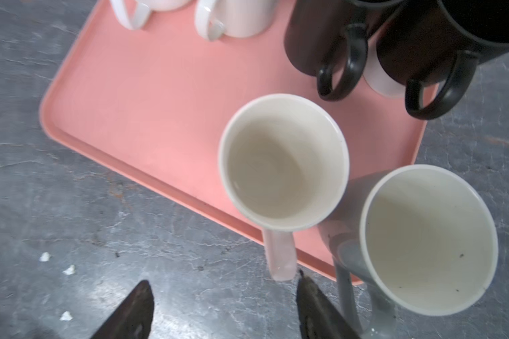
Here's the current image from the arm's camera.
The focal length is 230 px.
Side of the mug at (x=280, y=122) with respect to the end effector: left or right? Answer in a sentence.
The lateral correction needed for the mug at (x=280, y=122) is to the right.
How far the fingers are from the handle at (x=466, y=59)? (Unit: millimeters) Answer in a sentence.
Distance from the claw tips to the handle at (x=466, y=59) is estimated at 222mm.
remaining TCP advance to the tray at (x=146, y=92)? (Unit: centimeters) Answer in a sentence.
The along-axis distance from the fingertips to the tray at (x=146, y=92) works out to 20.2cm.
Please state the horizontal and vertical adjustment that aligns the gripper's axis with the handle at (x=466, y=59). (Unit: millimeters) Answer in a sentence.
Aligning the claw with the handle at (x=466, y=59) in the gripper frame takes 175mm right and 77mm up.
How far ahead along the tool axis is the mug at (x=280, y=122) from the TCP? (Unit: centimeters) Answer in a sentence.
The along-axis distance from the fingertips to the mug at (x=280, y=122) works out to 9.9cm.
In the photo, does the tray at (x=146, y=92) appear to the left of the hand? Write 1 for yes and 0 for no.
1
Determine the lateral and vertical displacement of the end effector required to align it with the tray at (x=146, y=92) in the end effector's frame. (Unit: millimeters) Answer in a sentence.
To line the gripper up with the tray at (x=146, y=92) in its own frame, it should move 84mm left and 39mm up.
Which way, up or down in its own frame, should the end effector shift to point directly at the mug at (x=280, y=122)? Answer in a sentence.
To aim directly at the mug at (x=280, y=122), the end effector must shift, in its own frame, up.
